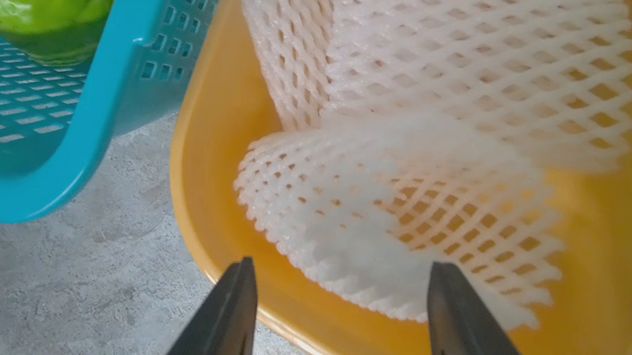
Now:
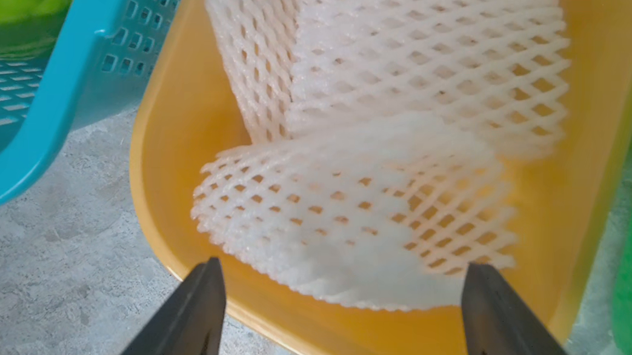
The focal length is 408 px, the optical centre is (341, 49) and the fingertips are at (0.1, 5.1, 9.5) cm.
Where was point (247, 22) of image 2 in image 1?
[285, 26]
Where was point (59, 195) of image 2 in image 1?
[105, 198]
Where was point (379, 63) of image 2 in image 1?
[416, 65]
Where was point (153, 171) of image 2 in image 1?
[192, 174]
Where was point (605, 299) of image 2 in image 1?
out of view
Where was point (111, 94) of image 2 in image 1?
[152, 100]
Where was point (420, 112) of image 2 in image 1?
[460, 118]
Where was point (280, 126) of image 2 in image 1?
[317, 128]
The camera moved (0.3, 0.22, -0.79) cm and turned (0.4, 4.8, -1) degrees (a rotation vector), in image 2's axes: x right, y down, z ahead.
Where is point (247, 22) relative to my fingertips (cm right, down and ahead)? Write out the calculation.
Match in image 1: (285, 26)
Lens distortion: small
With the camera's turn undone = (285, 26) rotated by (-0.4, -4.8, 1) degrees = (250, 27)
Parallax in y = 27 - 22 = 5 px, too small to triangulate
Depth: about 16.4 cm
Right of the camera = (x - centre x) * depth / focal length = (247 - 341) * 16.4 / 408 = -3.8 cm
Down from the camera = (y - centre y) * depth / focal length = (22 - 49) * 16.4 / 408 = -1.1 cm
Offset = (right, down, depth) - fingertips = (-3.8, -1.1, 16.4) - (0.1, 5.1, 9.5) = (-3.9, -6.2, 6.9) cm
Would the fingertips close on that exact spot? no
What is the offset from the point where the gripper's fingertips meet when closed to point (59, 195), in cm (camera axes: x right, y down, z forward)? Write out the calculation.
Match in image 1: (105, 198)
Lens distortion: small, but non-square pixels can throw off triangulation
Depth: about 23.5 cm
Right of the camera: about -16.2 cm
Down from the camera: about 7.8 cm
Offset = (right, down, depth) - fingertips = (-16.2, 7.8, 23.5) - (0.1, 5.1, 9.5) = (-16.3, 2.7, 14.0) cm
Would the fingertips close on that exact spot? no
